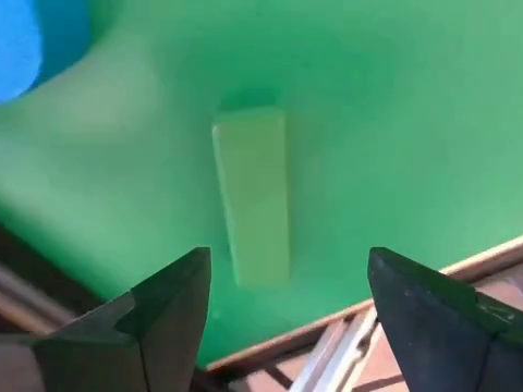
How far sideways must you move the gripper to be aligned with the blue block near 1,46? (in inches) Leave out the unit. Use signs: + is right.
Answer: -2.9
How far off is the blue block near 1,46 from whoever took this picture? (in inches) Leave out the unit.
Answer: 3.4
sideways move needed to align with the pale green bar near 253,195? (in inches) Leave out the unit. Count right as positive.
Answer: -0.5
tcp to the pale green bar near 253,195 along the approach axis, how far
(in inches) Leave out the unit.
Answer: 1.4
